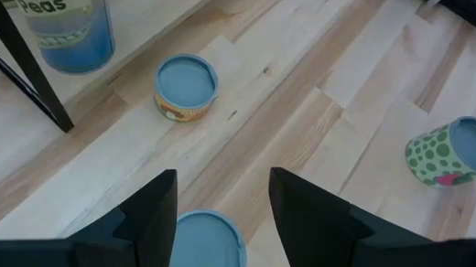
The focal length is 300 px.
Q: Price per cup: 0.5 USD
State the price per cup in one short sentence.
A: The price per cup is 0.5 USD.
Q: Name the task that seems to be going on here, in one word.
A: Grasping
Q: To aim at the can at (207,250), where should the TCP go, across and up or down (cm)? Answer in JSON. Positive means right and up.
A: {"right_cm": -0.2, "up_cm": -10.6}
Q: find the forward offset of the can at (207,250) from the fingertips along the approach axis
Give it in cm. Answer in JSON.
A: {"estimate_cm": 8.1}
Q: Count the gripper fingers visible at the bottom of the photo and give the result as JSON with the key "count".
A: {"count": 2}
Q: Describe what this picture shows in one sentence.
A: A black two-fingered gripper is over a light wood-plank surface with several round containers on it, including a green patterned one lying on its side at the right.
